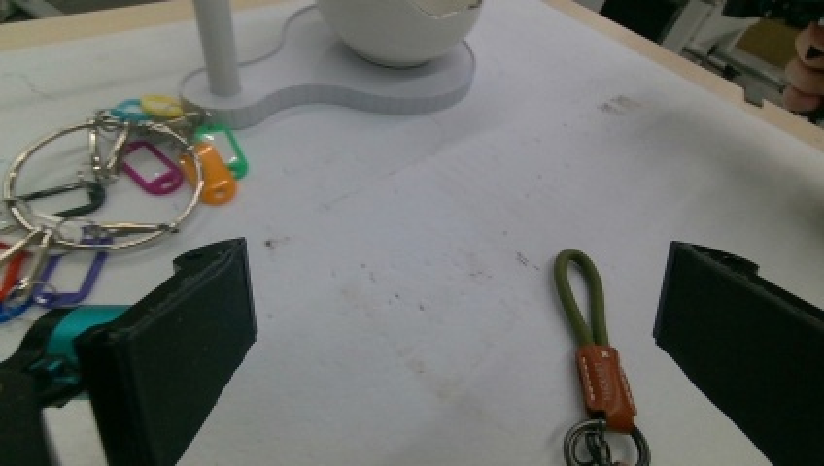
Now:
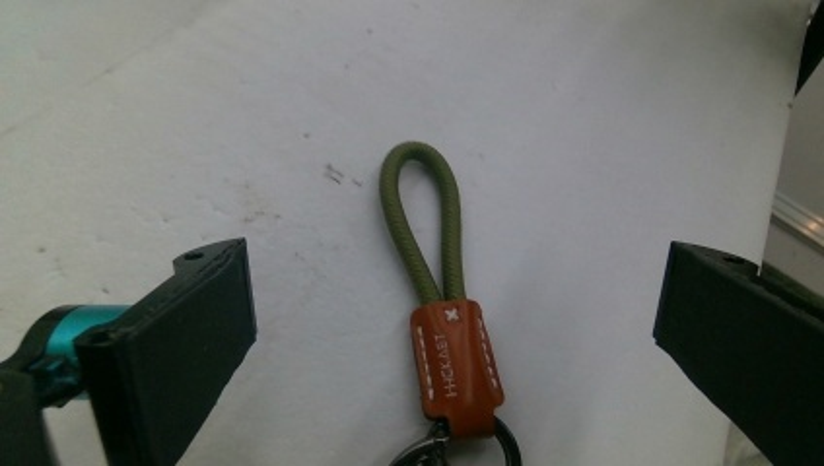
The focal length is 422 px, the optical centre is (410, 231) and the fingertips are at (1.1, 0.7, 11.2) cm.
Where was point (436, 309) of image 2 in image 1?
[593, 349]
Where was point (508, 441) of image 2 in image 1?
[640, 440]
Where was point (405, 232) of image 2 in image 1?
[570, 299]
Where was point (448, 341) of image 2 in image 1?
[603, 368]
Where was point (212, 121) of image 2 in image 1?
[450, 213]
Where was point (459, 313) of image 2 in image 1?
[609, 354]
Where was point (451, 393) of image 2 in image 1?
[607, 397]
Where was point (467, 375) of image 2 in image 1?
[615, 391]
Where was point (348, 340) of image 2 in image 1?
[535, 358]
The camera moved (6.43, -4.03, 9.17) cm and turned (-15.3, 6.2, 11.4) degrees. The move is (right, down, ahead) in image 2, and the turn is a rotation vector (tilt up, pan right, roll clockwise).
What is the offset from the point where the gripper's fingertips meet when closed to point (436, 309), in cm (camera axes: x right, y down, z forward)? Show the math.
In image 1: (593, 349)
Lens distortion: small
With the camera's turn undone = (593, 349) rotated by (15.3, -6.2, -11.4) degrees = (544, 200)
Shift in y = 200 - 309 = -109 px
Pixels from centre = 200 - 231 = -31 px
Depth = (focal length · move down - pixels from centre · move ahead) / shift = (422 · (-4.03) - (-31) · 9.17) / (-109) = (-1700.66 - (-284.27)) / (-109) = -1416.39 / (-109) = 13.0 cm
Right of the camera = (x - centre x) · depth / focal length = (436 - 410) · 13.0 / 422 = 0.8 cm
Down from the camera = (y - centre y) · depth / focal length = (309 - 231) · 13.0 / 422 = 2.4 cm
Offset = (right, down, depth) - fingertips = (0.8, 2.4, 13.0) - (1.1, 0.7, 11.2) = (-0.3, 1.7, 1.8) cm
Would closing now pinch that exact spot? no
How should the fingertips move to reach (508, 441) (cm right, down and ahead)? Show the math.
In image 1: (640, 440)
Lens distortion: small
With the camera's turn undone = (640, 440) rotated by (15.3, -6.2, -11.4) degrees = (591, 269)
Shift in y = 269 - 441 = -172 px
Pixels from centre = 269 - 231 = 38 px
Depth = (focal length · move down - pixels from centre · move ahead) / shift = (422 · (-4.03) - 38 · 9.17) / (-172) = (-1700.66 - 348.46) / (-172) = -2049.12 / (-172) = 11.9 cm
Right of the camera = (x - centre x) · depth / focal length = (508 - 410) · 11.9 / 422 = 2.8 cm
Down from the camera = (y - centre y) · depth / focal length = (441 - 231) · 11.9 / 422 = 5.9 cm
Offset = (right, down, depth) - fingertips = (2.8, 5.9, 11.9) - (1.1, 0.7, 11.2) = (1.7, 5.2, 0.7) cm
Would closing now pinch that exact spot? no
